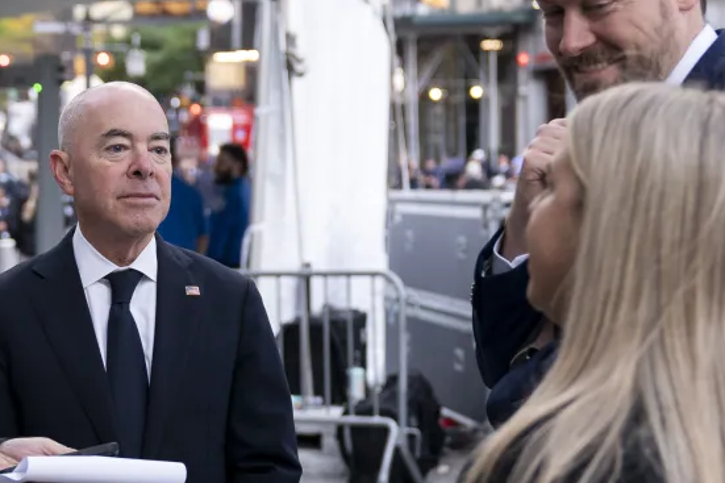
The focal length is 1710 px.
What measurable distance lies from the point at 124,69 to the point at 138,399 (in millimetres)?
41486

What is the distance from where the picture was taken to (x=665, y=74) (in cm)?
280

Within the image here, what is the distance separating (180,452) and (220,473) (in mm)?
115

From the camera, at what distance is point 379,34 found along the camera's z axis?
1256 centimetres

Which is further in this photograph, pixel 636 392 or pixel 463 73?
pixel 463 73

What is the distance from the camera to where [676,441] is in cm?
189

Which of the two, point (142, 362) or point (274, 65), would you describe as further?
point (274, 65)

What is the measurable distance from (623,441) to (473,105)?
6567cm

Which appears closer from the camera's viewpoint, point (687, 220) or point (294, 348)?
point (687, 220)

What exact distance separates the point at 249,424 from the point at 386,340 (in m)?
8.24

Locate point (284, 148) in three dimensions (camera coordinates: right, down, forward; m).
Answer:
(-0.52, -0.62, 11.46)

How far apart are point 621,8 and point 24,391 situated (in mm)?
1397

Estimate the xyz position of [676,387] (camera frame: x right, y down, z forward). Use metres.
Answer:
(0.34, 0.16, 1.92)

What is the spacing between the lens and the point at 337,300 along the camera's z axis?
11.7m

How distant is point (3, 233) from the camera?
30.6 metres

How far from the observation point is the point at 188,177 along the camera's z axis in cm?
1981

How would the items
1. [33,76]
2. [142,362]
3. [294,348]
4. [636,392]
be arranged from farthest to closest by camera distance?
[33,76] > [294,348] > [142,362] > [636,392]

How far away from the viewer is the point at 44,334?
133 inches

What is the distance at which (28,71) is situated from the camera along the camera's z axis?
45.9 ft

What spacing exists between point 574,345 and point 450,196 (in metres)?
11.0

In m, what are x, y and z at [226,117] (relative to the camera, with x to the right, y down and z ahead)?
(-3.19, -2.91, 40.21)

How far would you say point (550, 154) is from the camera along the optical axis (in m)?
2.36

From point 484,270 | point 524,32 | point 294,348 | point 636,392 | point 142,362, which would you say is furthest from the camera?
point 524,32
